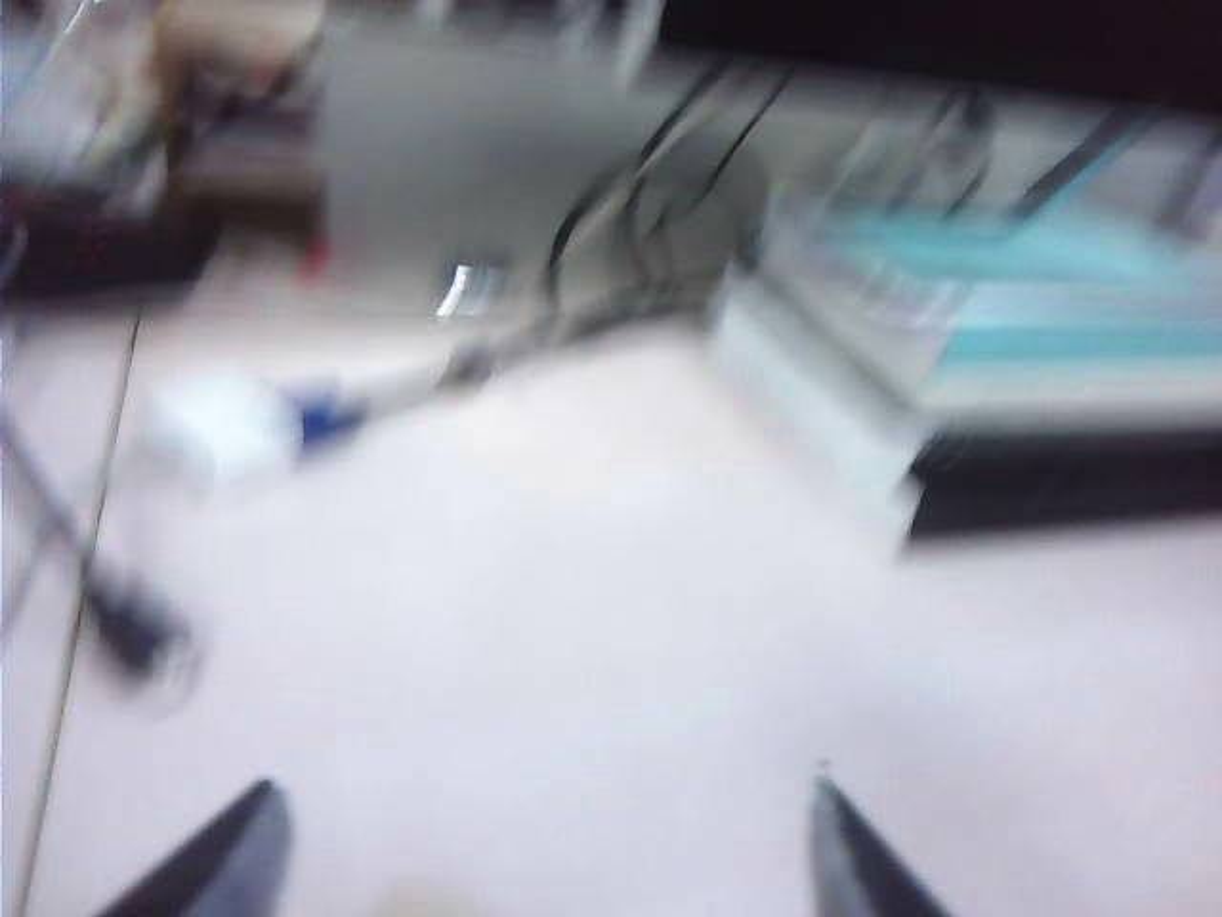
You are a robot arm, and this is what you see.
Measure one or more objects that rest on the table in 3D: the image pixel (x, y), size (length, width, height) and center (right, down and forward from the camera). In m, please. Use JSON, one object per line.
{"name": "black cable connector", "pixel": [136, 627], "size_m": [0.044, 0.024, 0.018], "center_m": [-0.150, 0.052, 0.279]}

